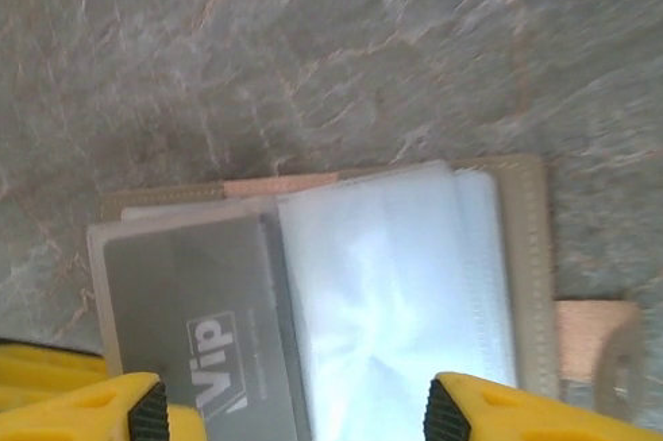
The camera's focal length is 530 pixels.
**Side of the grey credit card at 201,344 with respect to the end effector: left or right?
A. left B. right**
A

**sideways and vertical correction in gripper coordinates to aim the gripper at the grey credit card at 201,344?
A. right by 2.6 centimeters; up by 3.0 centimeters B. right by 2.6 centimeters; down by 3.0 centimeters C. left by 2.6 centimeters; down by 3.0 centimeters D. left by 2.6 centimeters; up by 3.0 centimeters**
C

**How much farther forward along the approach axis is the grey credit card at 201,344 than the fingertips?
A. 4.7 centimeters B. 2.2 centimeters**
A

